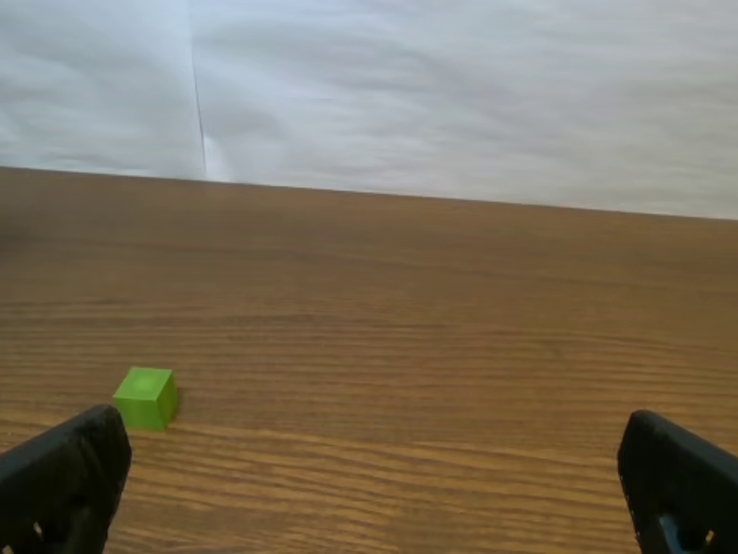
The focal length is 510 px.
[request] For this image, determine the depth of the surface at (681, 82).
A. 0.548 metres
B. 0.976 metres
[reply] A
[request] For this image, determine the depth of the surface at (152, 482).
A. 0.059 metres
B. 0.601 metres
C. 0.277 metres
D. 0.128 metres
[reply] C
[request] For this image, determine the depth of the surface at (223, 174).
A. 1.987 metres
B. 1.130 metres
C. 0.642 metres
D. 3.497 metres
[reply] C
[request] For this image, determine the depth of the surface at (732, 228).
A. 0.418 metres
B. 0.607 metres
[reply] B
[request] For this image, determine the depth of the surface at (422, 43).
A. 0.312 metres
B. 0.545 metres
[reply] B
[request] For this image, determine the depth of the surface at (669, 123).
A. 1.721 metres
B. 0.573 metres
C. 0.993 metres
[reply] B
